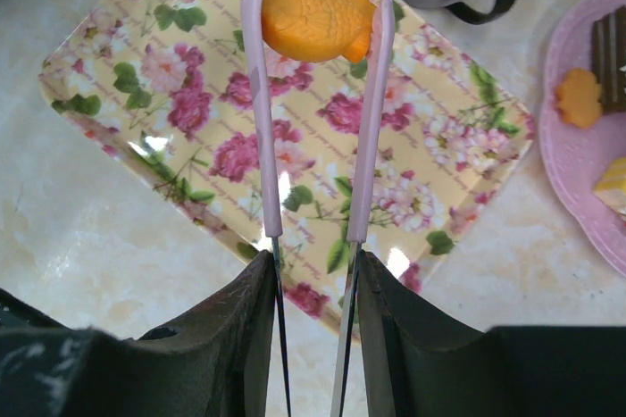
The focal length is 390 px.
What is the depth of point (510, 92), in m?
0.292
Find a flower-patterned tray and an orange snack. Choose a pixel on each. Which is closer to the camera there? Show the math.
Flower-patterned tray: pixel (145, 79), depth ≈ 27.1 cm
Orange snack: pixel (315, 19), depth ≈ 13.2 cm
Comparison: 13.2 < 27.1
Closer: orange snack
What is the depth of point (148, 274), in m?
0.271
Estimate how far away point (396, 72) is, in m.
0.284
